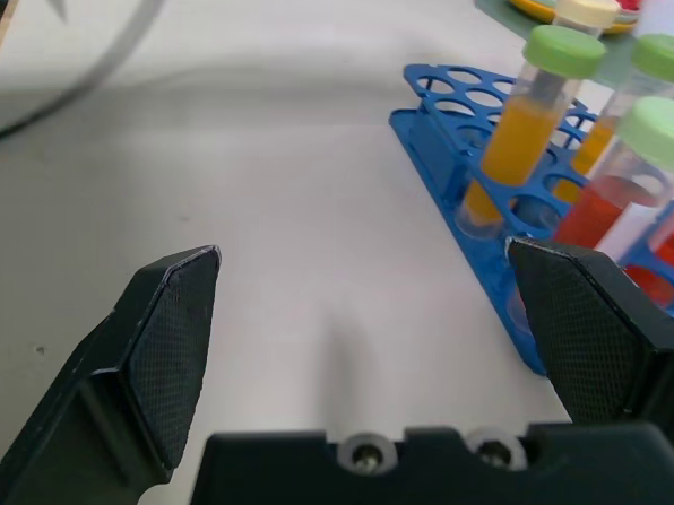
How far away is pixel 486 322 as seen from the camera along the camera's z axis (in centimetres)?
22.0

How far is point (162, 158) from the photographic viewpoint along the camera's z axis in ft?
0.868

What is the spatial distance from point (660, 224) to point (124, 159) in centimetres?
28.5

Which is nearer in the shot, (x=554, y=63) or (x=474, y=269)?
(x=554, y=63)

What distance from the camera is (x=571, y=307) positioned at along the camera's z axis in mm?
79

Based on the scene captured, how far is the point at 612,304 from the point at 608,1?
0.852ft

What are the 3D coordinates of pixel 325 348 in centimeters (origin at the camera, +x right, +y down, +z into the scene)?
(-0.5, 4.1, 19.2)

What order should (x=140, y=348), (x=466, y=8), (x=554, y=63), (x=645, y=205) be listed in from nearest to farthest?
(x=140, y=348), (x=645, y=205), (x=554, y=63), (x=466, y=8)

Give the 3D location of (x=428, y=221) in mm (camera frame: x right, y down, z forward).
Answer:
(54, -18, 268)

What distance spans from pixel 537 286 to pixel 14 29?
1.418 feet

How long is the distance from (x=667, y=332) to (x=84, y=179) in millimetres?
262

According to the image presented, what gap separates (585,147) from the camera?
9.85 inches

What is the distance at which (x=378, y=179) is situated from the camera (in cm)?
29.2

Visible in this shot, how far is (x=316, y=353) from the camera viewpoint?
0.190m

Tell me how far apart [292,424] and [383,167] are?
0.617ft

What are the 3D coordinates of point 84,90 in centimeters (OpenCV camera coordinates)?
(-17.4, -11.1, 30.1)

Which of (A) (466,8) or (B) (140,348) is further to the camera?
(A) (466,8)

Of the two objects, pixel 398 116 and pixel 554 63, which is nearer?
pixel 554 63

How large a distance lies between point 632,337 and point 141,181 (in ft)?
0.800

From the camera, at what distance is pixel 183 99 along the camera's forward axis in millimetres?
315

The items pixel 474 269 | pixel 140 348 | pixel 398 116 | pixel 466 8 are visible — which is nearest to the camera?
pixel 140 348

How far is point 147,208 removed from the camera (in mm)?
234

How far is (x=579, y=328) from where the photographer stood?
0.252 feet
